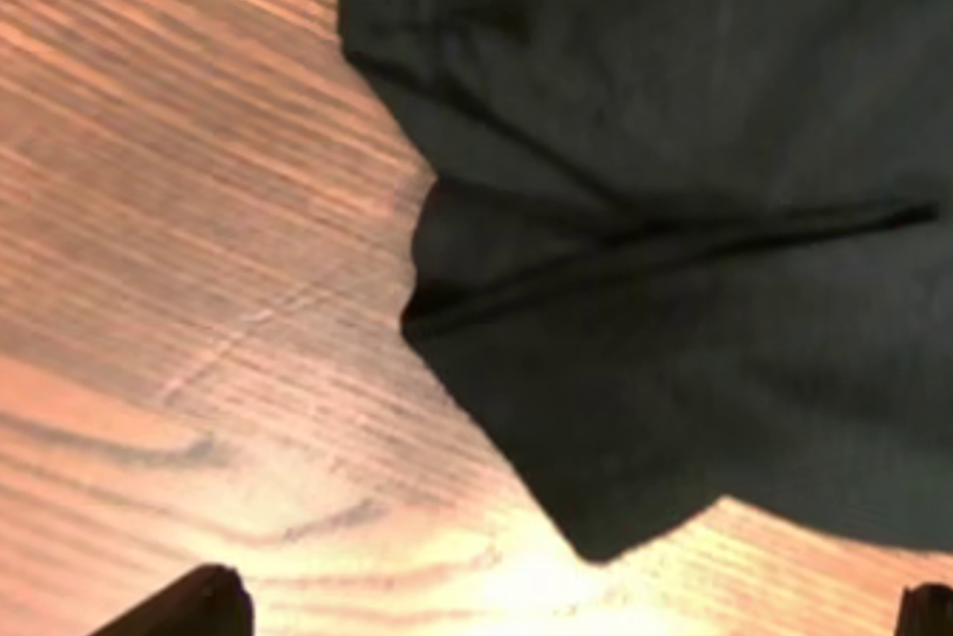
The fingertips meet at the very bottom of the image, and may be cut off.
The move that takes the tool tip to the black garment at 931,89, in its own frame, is 2.8 inches right, 1.1 inches up and 4.4 inches forward.
